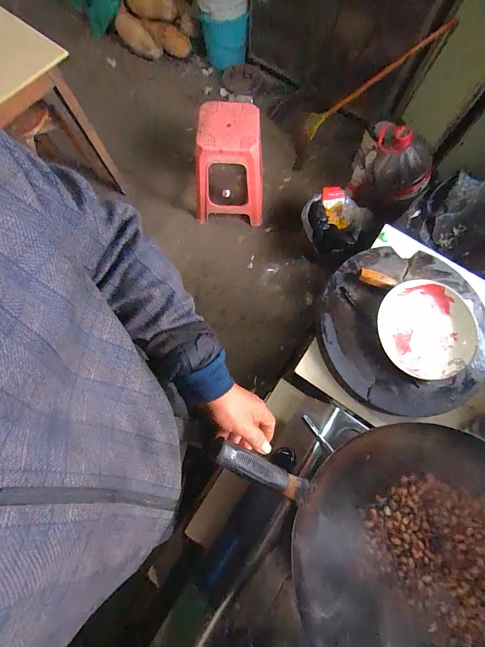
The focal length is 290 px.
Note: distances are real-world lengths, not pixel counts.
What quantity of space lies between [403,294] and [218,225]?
1228 millimetres

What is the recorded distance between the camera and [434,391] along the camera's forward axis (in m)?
0.579

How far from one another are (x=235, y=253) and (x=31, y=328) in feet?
4.892

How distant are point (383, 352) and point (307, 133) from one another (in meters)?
1.641

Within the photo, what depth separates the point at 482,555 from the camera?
44.5 centimetres

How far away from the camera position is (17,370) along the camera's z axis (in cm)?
19.0

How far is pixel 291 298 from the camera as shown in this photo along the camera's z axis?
5.110 ft

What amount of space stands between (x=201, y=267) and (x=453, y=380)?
1.344m

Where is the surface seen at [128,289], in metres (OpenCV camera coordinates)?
(-0.138, -0.041, 0.354)

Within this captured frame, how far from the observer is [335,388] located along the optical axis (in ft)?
2.025

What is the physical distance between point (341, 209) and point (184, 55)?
6.005 ft

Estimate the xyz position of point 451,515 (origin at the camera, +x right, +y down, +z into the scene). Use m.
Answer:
(0.339, 0.312, 0.474)

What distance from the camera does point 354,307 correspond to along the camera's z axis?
24.04 inches

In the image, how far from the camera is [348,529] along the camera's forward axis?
443 mm

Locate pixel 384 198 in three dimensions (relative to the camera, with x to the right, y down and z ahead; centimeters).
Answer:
(70.6, -62.3, 145.2)

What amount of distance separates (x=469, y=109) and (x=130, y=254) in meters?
1.510

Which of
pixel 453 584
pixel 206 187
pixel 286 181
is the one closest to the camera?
pixel 453 584

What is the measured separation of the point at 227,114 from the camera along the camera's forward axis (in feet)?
4.115

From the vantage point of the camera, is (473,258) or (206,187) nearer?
(473,258)

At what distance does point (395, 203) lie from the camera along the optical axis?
1.430m

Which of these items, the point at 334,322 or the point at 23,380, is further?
the point at 334,322

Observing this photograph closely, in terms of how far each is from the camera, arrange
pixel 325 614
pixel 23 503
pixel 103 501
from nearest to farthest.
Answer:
pixel 23 503 < pixel 103 501 < pixel 325 614

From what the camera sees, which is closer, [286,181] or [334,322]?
[334,322]
